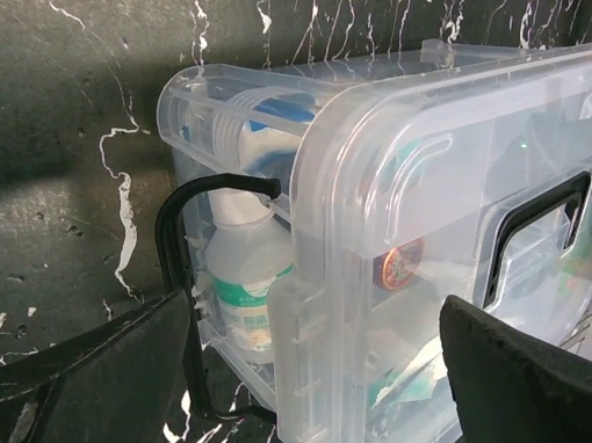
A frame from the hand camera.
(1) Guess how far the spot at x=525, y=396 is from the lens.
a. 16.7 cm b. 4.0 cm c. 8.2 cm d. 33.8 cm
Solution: c. 8.2 cm
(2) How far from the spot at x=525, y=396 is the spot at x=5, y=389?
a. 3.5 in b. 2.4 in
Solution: a. 3.5 in
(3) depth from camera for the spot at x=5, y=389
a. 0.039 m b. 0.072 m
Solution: b. 0.072 m
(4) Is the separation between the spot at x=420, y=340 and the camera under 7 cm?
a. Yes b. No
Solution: b. No
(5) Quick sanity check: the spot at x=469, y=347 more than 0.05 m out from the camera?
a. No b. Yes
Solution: b. Yes
